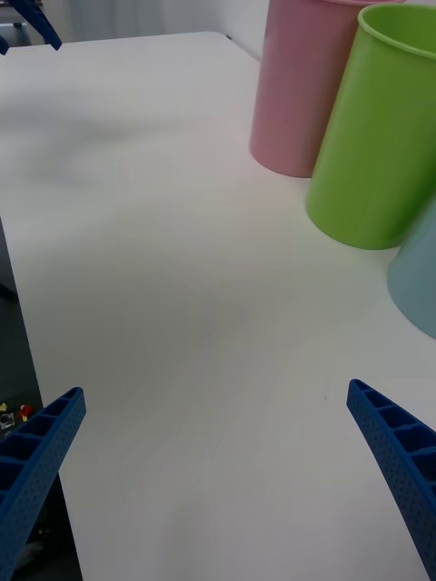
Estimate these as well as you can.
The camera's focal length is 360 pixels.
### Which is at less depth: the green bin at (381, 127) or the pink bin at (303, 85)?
the green bin

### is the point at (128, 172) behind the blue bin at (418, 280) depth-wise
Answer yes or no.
yes

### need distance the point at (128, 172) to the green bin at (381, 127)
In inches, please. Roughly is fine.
14 inches

